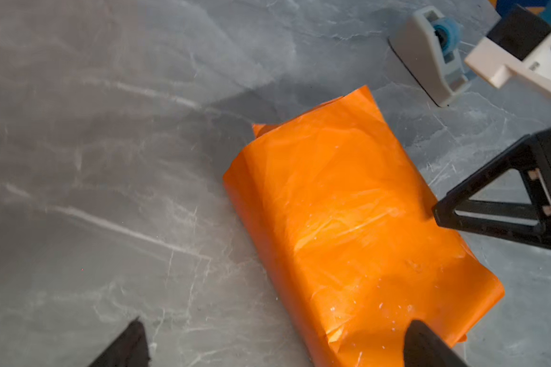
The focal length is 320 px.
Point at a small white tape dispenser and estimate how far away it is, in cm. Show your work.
Location: (433, 52)
Edge pixels: (408, 17), (466, 88)
Apparent size = sqrt((466 - 408)^2 + (88 - 17)^2) = 92 px
Actual size ≈ 11.1 cm
Depth = focal length * actual size / apparent size = 320 * 11.1 / 92 = 38.6 cm
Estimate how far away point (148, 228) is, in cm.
26.7
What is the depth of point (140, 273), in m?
0.253
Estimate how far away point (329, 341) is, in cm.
20.2
